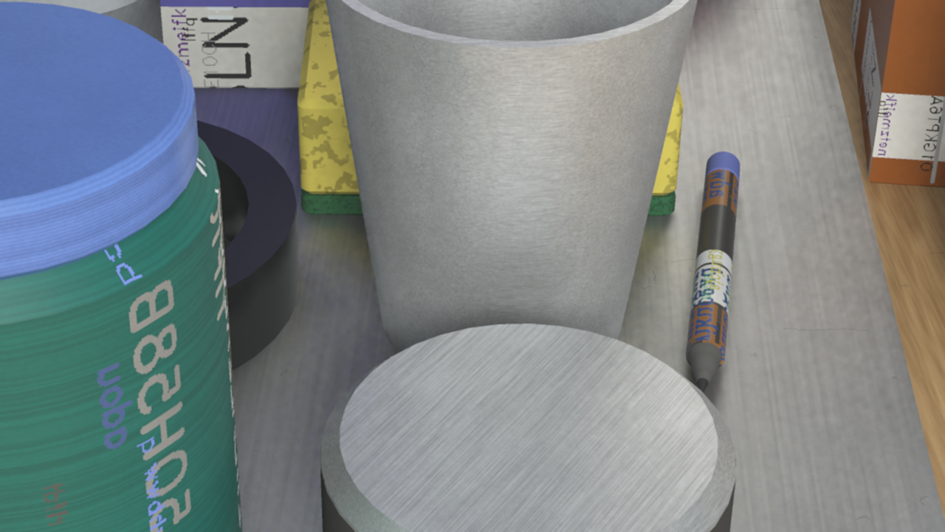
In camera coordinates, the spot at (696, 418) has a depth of 41.0 centimetres.
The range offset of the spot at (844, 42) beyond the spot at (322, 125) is 11.0 centimetres.
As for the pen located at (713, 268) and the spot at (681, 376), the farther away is the pen located at (713, 268).
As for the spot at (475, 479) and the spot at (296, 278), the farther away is the spot at (296, 278).
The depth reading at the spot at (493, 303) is 45.7 centimetres.
